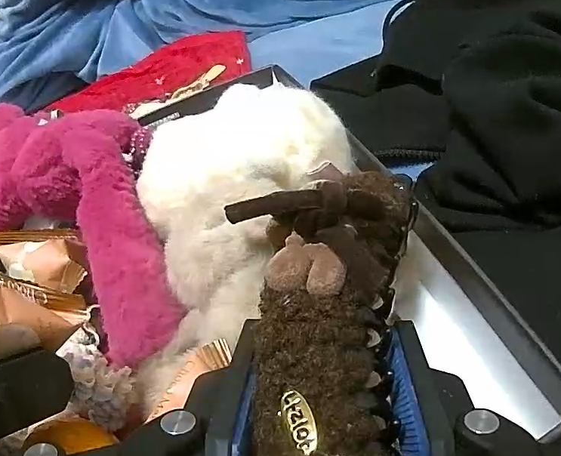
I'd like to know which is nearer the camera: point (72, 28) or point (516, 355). Point (516, 355)
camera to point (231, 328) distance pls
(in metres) 0.124 m
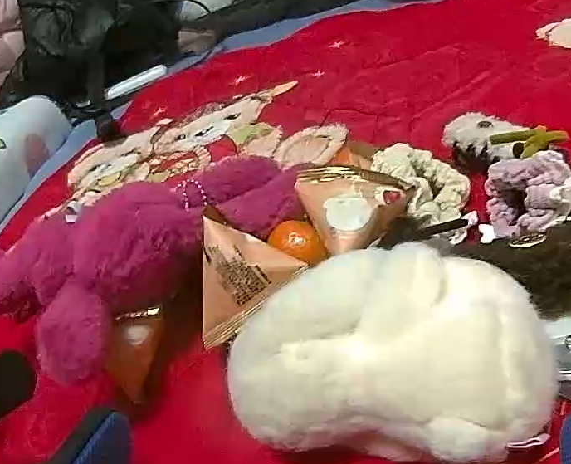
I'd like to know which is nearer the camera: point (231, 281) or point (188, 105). Point (231, 281)
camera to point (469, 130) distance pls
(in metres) 0.285 m
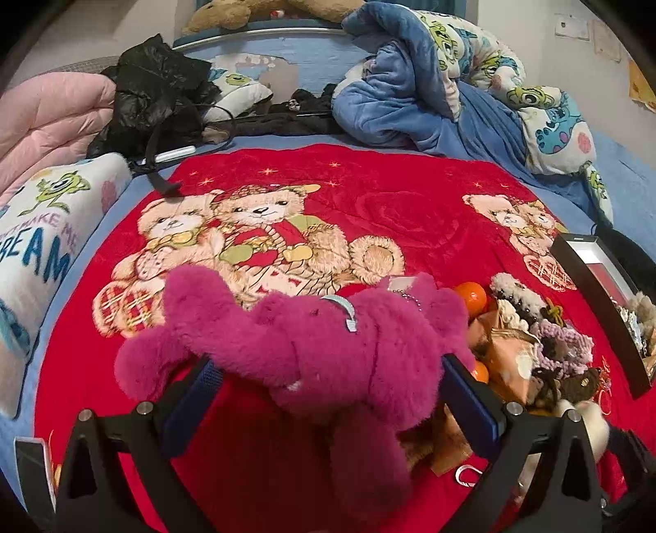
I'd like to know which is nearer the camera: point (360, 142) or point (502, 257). Point (502, 257)
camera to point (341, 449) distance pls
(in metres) 0.094 m
